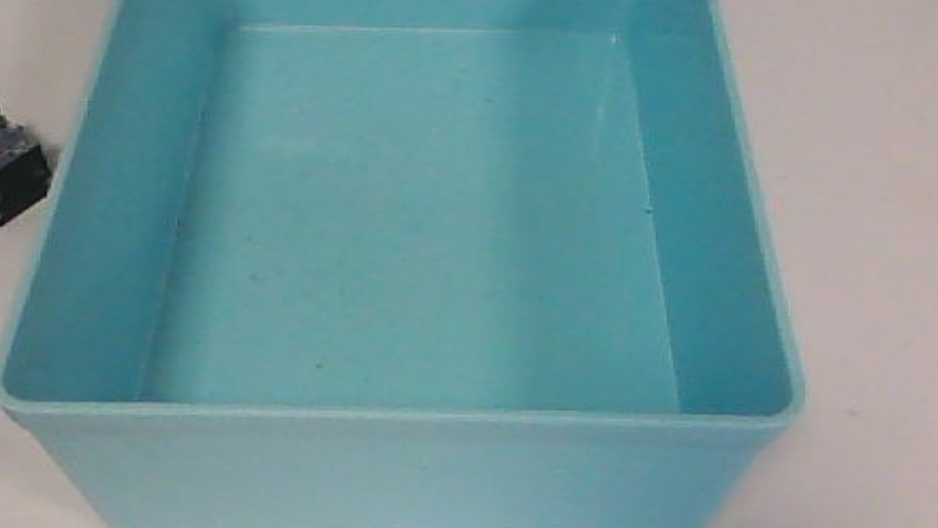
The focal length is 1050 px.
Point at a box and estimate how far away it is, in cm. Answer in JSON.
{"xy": [402, 261], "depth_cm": 46.0}
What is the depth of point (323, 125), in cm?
50.8
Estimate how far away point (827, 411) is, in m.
0.424
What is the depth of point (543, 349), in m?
0.435
